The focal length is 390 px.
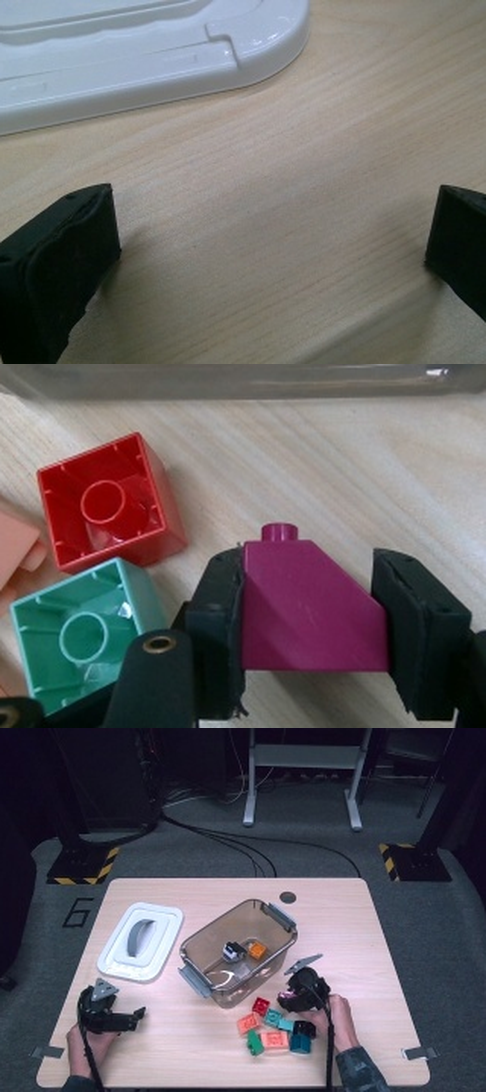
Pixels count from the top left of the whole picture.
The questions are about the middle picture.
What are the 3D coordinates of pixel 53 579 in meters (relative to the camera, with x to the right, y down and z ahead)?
(-0.062, 0.011, 0.134)

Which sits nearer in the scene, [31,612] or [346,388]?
[31,612]

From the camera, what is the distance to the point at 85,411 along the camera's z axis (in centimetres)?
14.8

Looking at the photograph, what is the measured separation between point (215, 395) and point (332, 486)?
0.05m

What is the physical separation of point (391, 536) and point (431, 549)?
1.2cm

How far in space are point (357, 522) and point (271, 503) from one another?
28mm

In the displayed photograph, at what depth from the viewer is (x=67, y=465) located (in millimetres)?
116

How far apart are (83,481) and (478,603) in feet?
0.40

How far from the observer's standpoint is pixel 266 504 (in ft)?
0.41

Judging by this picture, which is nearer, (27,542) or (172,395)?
(27,542)

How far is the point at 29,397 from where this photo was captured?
154 millimetres

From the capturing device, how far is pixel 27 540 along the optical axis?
0.369 feet

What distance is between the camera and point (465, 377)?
0.12 m

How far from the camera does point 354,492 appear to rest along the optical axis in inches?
4.82

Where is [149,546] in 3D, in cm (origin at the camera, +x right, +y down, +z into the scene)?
(-2.6, 0.0, 11.1)

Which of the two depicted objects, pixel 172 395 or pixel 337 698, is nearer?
pixel 337 698

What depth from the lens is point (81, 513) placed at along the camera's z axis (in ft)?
0.40
